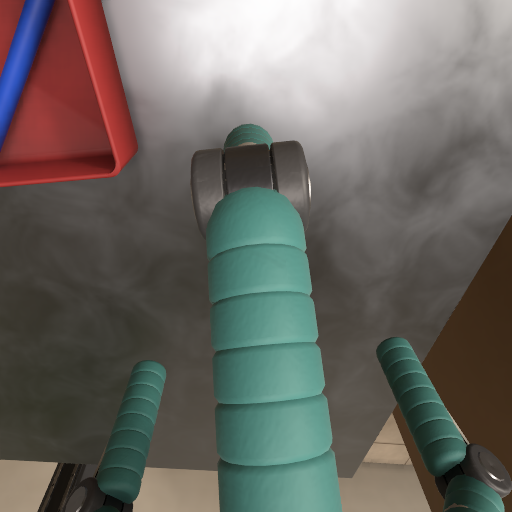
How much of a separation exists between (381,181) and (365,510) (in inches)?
85.76

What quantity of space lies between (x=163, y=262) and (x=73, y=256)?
72mm

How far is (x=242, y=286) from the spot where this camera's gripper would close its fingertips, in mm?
91

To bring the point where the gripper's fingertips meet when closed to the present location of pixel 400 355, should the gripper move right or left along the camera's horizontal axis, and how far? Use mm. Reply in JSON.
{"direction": "right", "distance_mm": 51}

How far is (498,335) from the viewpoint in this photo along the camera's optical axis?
0.769 metres

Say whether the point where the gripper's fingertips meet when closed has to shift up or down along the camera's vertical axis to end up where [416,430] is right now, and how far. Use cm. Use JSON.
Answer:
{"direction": "down", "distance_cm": 3.8}

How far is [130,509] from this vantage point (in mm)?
109

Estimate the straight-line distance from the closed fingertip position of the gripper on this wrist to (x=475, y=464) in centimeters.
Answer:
7.8

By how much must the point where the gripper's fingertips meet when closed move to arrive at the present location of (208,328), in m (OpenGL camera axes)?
(-0.048, -0.051, -0.203)

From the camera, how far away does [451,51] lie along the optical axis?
21.8 centimetres

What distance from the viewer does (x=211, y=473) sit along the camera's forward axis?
6.204 feet

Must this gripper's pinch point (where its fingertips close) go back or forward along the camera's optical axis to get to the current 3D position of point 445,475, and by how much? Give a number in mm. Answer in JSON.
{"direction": "back", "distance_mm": 25}

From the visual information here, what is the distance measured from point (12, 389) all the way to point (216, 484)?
1.815 metres

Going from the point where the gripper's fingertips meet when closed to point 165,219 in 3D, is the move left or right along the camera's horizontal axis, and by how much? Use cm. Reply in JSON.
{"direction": "left", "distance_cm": 7.3}

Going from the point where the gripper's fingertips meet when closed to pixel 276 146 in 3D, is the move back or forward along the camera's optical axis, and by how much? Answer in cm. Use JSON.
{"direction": "back", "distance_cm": 8.2}

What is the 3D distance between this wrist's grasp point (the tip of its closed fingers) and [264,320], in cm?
9.2

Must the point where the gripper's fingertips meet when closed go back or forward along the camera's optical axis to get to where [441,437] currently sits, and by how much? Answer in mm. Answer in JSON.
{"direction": "back", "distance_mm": 24}

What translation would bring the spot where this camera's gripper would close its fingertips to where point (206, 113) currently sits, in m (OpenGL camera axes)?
(-0.036, 0.111, -0.101)

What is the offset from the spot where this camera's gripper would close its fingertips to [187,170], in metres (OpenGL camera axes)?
(-0.052, 0.078, -0.121)

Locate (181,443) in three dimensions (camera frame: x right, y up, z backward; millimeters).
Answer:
(-91, -229, -434)
